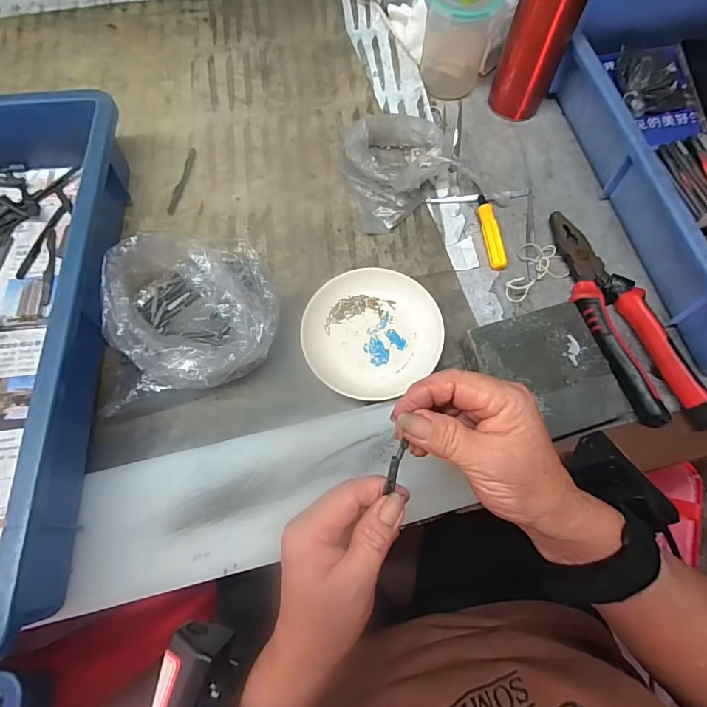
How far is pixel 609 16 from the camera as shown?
0.486m

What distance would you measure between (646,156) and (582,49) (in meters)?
0.139

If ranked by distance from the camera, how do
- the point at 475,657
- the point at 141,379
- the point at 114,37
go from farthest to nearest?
the point at 114,37
the point at 141,379
the point at 475,657

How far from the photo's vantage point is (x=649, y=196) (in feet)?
1.252

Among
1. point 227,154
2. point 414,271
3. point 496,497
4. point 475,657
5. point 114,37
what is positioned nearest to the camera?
point 496,497

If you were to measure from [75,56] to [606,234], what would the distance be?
62.4 cm

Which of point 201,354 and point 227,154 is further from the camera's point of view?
point 227,154

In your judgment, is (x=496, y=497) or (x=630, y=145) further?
(x=630, y=145)

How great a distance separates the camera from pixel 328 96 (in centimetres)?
49.7

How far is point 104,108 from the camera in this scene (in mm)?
391

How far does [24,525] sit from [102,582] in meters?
0.082

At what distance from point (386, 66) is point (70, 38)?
0.373 m

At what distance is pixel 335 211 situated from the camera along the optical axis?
444 millimetres

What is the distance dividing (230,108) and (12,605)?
476mm

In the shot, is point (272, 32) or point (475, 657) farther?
point (272, 32)

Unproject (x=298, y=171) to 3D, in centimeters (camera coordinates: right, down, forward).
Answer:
(-5.6, -19.1, 46.1)

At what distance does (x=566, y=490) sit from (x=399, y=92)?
460mm

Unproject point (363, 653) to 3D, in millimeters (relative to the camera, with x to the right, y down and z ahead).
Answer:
(9, 230, 355)

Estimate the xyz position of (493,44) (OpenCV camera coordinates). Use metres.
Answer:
(0.159, -0.350, 0.483)

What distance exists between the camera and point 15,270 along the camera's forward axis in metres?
0.412

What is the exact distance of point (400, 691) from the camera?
29.7 cm

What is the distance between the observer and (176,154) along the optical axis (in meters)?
0.471

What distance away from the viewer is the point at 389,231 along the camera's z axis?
43.7cm
